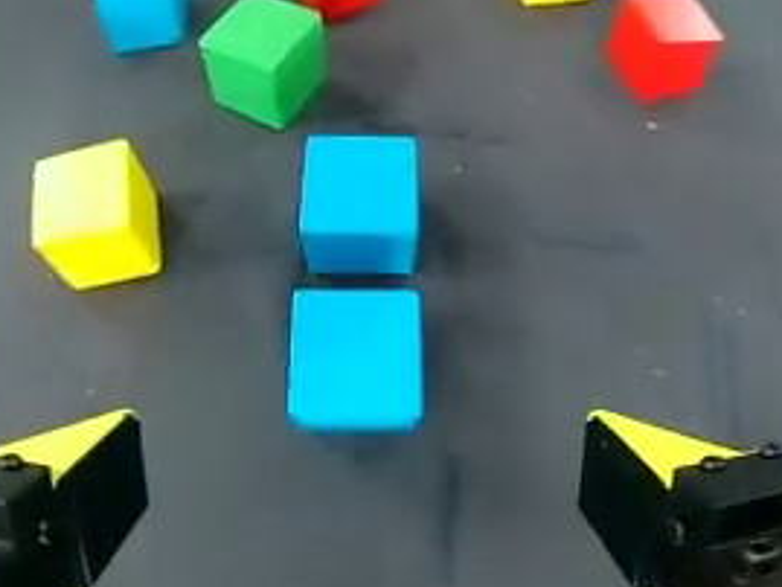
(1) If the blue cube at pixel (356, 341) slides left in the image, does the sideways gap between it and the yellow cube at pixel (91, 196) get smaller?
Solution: yes
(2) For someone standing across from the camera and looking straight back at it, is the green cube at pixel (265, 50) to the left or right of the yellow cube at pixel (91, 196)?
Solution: left
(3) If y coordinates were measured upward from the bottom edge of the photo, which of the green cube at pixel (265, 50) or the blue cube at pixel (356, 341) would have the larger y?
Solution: the green cube
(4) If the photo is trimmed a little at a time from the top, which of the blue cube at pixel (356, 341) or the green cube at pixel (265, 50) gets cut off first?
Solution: the green cube
